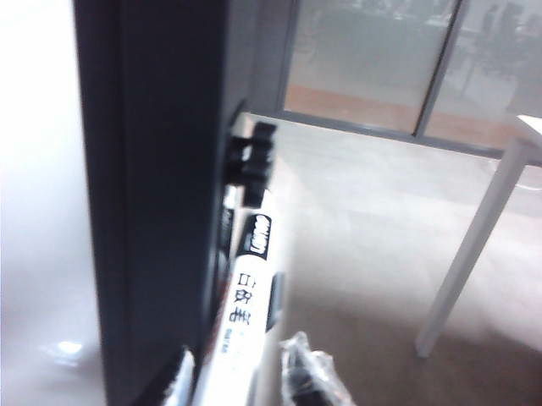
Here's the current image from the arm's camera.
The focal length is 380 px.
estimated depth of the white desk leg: 0.997 m
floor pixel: column 373, row 229
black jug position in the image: not in view
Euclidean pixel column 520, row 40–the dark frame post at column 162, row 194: 2.961 m
